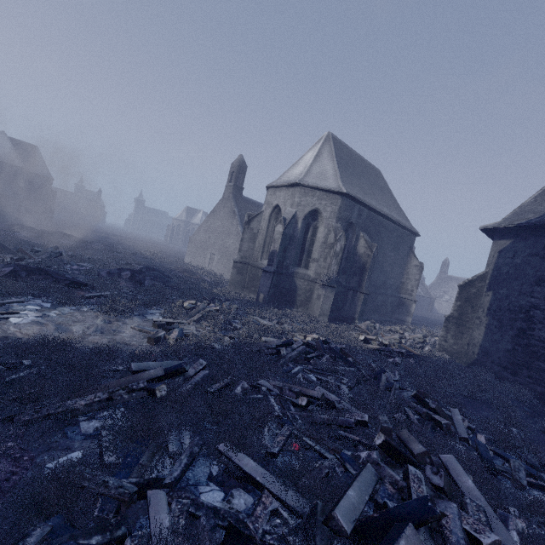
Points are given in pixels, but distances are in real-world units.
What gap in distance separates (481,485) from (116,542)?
5319mm

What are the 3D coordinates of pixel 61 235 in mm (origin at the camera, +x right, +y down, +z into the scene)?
(-19360, -3403, 25031)

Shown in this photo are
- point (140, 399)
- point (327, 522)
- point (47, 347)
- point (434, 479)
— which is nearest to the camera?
point (327, 522)

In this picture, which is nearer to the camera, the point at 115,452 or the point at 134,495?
the point at 134,495

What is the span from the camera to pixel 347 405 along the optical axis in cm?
589

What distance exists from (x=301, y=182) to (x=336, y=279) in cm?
632

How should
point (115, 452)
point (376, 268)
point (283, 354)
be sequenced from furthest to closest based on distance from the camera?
point (376, 268) → point (283, 354) → point (115, 452)

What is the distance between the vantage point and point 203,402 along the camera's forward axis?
476cm

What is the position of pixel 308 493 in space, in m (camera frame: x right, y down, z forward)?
(0.48, 2.95, 3.63)

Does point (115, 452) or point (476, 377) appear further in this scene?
point (476, 377)

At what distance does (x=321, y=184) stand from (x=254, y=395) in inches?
529

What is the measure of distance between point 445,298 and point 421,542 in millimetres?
67916

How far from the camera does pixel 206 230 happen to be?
31.8 meters

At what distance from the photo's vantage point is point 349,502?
10.3 feet

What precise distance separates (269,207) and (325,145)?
18.3 ft

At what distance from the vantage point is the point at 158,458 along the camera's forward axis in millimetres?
3629

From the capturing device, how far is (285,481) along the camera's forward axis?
346 cm

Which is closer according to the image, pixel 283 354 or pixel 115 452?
pixel 115 452

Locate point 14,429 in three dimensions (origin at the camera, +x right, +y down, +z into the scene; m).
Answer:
(-3.30, 2.01, 3.49)

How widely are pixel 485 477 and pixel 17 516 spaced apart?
626cm

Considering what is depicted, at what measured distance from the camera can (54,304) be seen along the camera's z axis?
8586 mm

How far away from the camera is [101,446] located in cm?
347

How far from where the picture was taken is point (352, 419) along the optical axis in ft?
16.8
